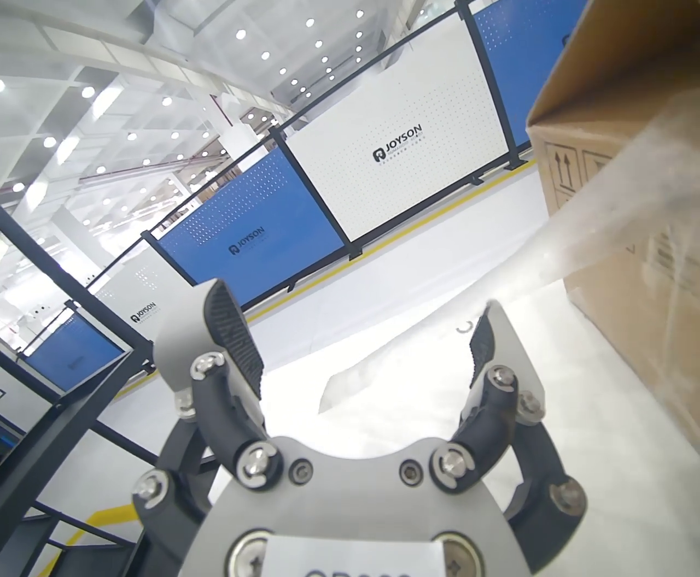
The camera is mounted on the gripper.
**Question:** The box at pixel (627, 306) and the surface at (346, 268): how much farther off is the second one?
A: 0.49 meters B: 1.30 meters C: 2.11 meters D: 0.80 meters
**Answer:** C

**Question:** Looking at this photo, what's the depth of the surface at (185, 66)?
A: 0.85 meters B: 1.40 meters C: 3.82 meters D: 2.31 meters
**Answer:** C

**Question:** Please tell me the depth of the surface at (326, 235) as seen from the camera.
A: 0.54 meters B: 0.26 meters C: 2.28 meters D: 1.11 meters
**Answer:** C

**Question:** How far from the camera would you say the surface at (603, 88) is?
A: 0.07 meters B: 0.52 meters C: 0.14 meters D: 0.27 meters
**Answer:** C

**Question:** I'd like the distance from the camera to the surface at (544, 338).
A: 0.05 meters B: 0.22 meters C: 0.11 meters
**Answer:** B

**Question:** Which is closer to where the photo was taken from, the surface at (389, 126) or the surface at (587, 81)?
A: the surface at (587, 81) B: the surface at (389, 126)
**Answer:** A

